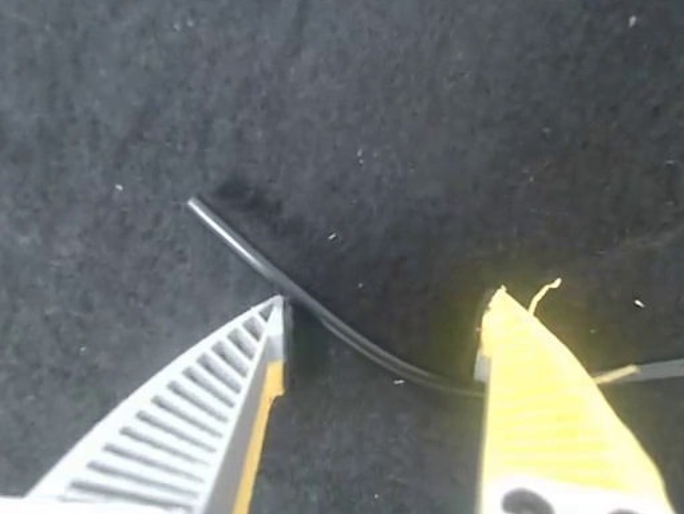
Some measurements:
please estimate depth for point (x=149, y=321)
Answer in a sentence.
From where the picture was taken, point (x=149, y=321) is about 12.6 centimeters away.

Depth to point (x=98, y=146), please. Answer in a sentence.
From the lens, point (x=98, y=146) is about 11.6 centimeters away.

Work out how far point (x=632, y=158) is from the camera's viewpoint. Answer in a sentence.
The image puts point (x=632, y=158) at a depth of 12.2 centimeters.

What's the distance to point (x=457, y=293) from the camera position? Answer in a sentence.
The image puts point (x=457, y=293) at a depth of 12.7 centimeters.

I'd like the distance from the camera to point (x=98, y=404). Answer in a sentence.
The distance from the camera to point (x=98, y=404) is 13.0 centimeters.

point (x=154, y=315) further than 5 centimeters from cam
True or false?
true

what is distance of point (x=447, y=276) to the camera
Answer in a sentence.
The range from the camera to point (x=447, y=276) is 12.6 centimeters.

